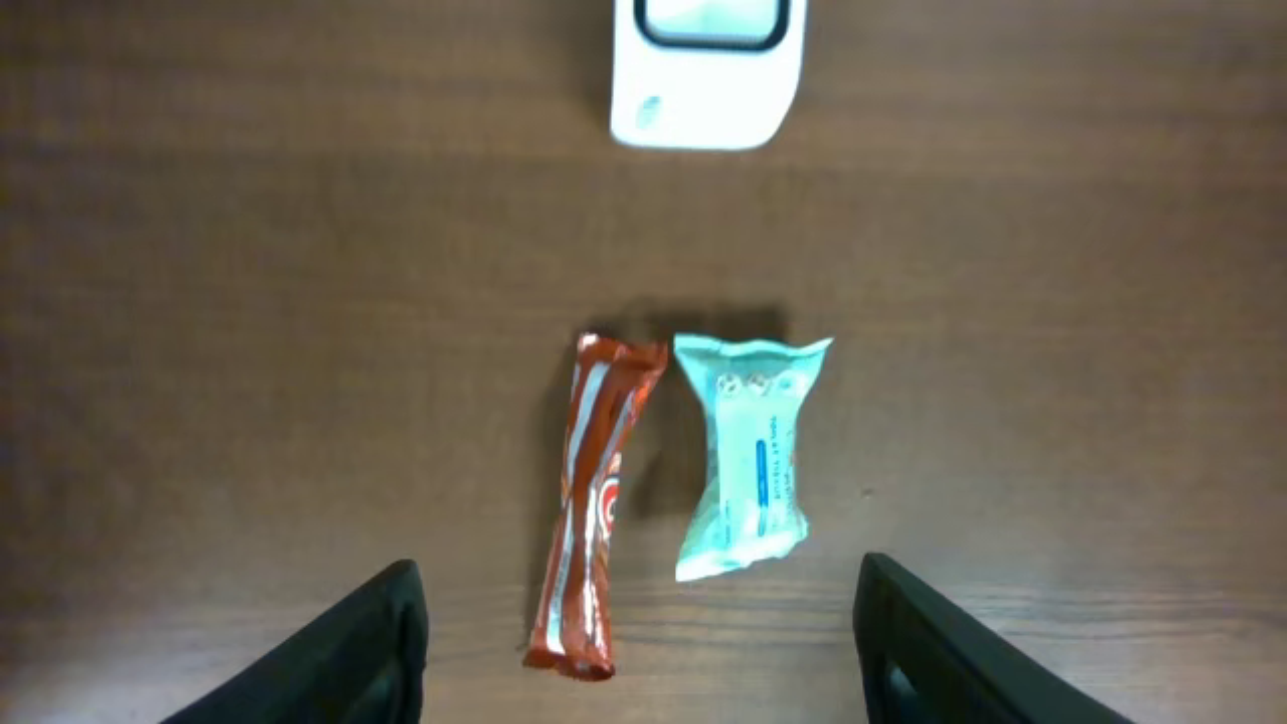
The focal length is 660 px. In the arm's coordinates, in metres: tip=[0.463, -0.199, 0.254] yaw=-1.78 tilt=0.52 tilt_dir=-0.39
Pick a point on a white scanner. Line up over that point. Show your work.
White scanner: at (704, 91)
Spot straight below the gripper: (593, 455)
Gap right in the picture ≈ 0.049 m
Gap up in the picture ≈ 0.177 m
Picture right, in the arm's axes = (cos(yaw), sin(yaw)) = (cos(-1.78), sin(-1.78)) = (-0.208, -0.978)
Picture up, in the arm's axes = (-sin(yaw), cos(yaw)) = (0.978, -0.208)
Move = gap right × picture right + gap up × picture up = 0.049 × (-0.208, -0.978) + 0.177 × (0.978, -0.208) = (0.163, -0.085) m
Goal = tip + move = (0.463, -0.199) + (0.163, -0.085) = (0.626, -0.284) m
Distance to move = √(0.163² + (-0.085)²) = 0.184 m
Lined up before the move (within 0.02 m)? 0.184 ≥ 0.02, so no
